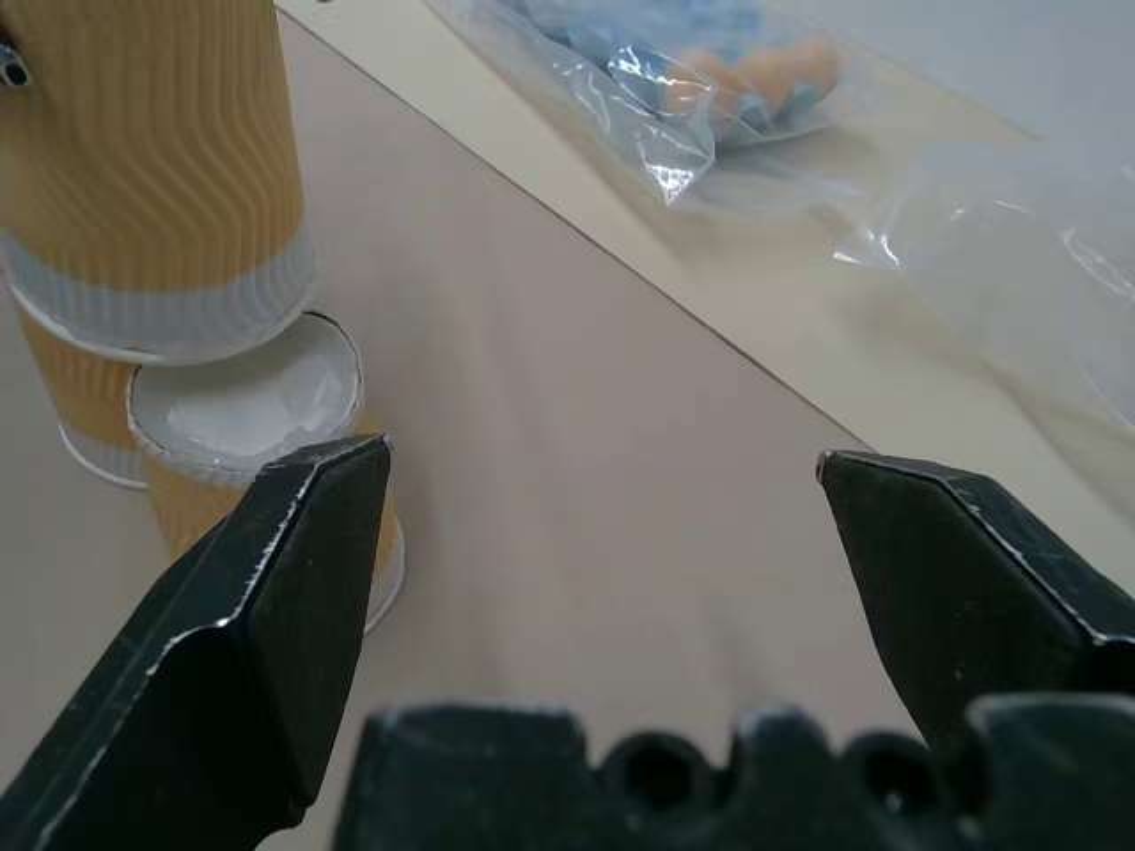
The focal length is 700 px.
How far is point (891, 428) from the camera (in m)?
0.313
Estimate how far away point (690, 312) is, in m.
0.340
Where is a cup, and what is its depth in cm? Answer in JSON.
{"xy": [210, 424], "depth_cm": 15.3}
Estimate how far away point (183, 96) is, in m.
0.120
